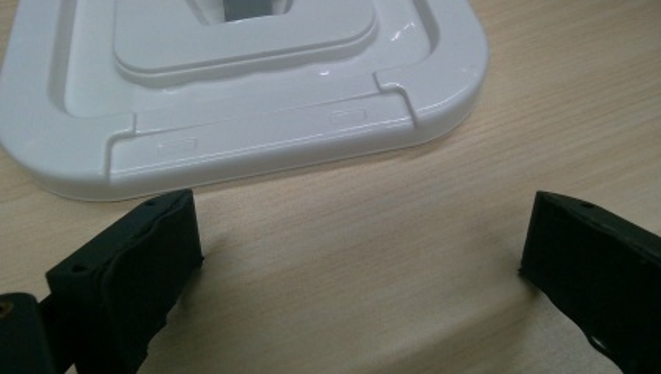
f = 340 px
shallower of the white lid at (x=258, y=117) and the spot at pixel (x=379, y=16)	white lid at (x=258, y=117)
closer to camera (the spot at pixel (x=565, y=192) vs the spot at pixel (x=487, y=357))	spot at pixel (x=487, y=357)
camera-to-spot at pixel (x=195, y=357) distance (inches)	3.4
the spot at pixel (x=47, y=158) distance from the white lid at (x=258, y=117) (inches)	2.5
the spot at pixel (x=47, y=158) camera depth (inches)	3.9
the spot at pixel (x=307, y=261) observed depth (inches)	3.9
